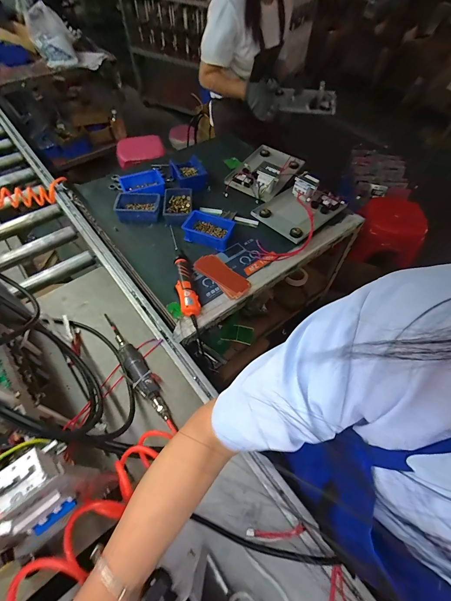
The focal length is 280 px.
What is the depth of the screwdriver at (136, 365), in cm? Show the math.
Opposite edges: (104, 316), (172, 416)
Physical size across the line of sight ≈ 28.9 cm
Size in the image = √((172 - 104)² + (416 - 316)²) = 121 px
Depth = focal length × physical size / size in the image = 280 × 28.9 / 121 = 66.9 cm
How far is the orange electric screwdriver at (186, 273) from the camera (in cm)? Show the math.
Opposite edges: (170, 225), (193, 318)
Physical size across the line of sight ≈ 27.9 cm
Size in the image = √((193 - 170)² + (318 - 225)²) = 96 px
Depth = focal length × physical size / size in the image = 280 × 27.9 / 96 = 81.4 cm
